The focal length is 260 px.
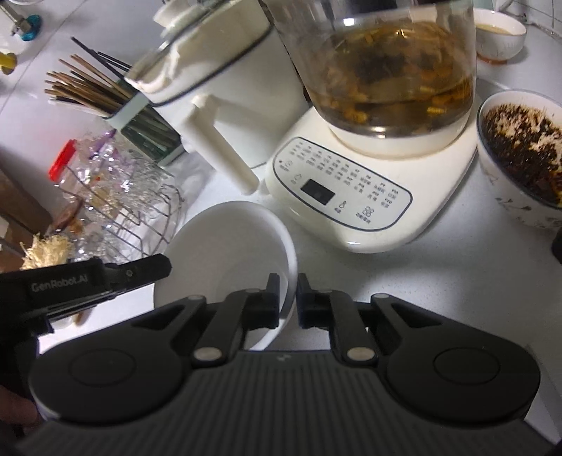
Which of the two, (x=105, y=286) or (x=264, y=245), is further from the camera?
(x=264, y=245)

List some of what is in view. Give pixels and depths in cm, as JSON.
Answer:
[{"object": "white bowl", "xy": [225, 246], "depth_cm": 18.7}]

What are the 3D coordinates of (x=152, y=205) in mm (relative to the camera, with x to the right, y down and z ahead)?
(-173, -14, 310)

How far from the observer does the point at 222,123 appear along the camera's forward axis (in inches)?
9.71

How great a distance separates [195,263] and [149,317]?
0.374 ft

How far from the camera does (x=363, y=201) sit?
19.2cm

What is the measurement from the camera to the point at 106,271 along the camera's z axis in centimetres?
12.0

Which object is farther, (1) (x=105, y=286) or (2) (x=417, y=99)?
(2) (x=417, y=99)

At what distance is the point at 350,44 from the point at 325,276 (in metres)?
0.177

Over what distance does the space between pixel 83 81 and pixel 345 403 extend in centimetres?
48.7

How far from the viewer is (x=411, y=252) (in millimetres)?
191

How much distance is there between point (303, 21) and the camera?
13.0 centimetres

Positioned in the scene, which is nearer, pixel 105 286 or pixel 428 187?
pixel 105 286

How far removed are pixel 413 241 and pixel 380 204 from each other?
46 millimetres

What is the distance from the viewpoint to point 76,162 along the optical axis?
1.168ft

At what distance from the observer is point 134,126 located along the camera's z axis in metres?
0.355

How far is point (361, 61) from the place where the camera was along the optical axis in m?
0.139

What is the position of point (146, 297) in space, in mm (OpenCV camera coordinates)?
(-179, 107, 291)
